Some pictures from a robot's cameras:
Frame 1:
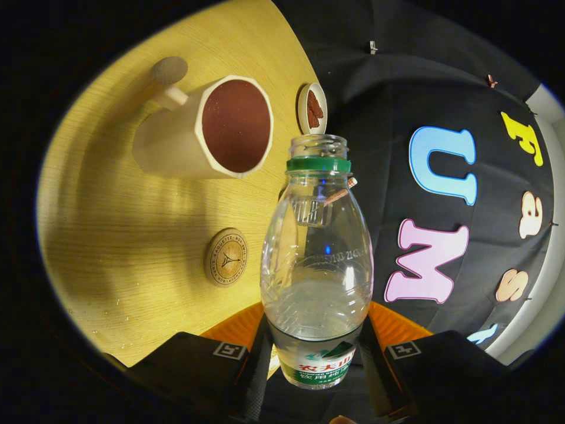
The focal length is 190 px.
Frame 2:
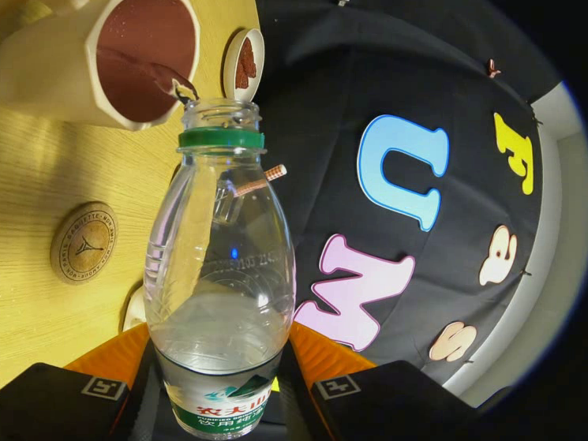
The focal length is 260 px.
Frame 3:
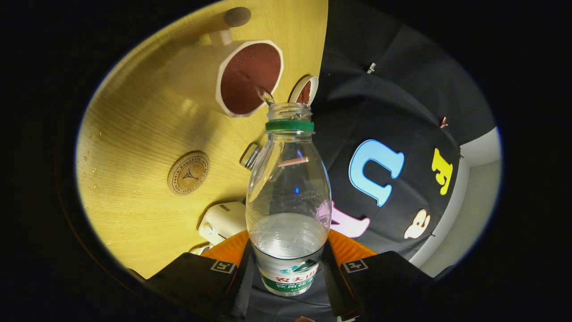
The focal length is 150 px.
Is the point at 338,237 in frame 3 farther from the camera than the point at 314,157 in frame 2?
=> No.
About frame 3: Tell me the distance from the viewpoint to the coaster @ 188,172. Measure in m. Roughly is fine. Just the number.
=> 0.21
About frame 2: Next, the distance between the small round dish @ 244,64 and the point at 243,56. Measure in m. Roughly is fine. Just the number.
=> 0.02
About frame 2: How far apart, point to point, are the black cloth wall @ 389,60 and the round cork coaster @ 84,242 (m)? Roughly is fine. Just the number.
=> 1.02
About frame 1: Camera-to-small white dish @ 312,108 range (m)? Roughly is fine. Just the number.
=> 0.50
